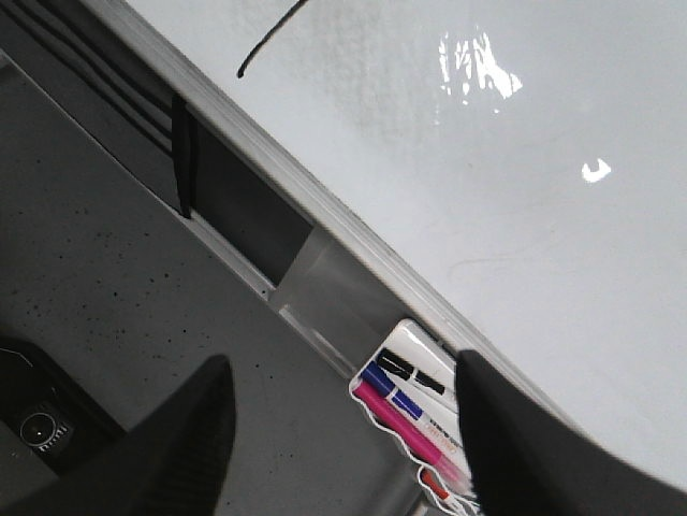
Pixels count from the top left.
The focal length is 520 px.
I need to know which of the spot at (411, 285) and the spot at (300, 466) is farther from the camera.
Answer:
spot at (300, 466)
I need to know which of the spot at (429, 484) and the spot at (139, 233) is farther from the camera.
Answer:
spot at (139, 233)
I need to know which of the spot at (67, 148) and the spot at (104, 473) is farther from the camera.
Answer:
spot at (67, 148)
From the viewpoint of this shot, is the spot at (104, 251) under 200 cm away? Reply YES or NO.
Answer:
YES
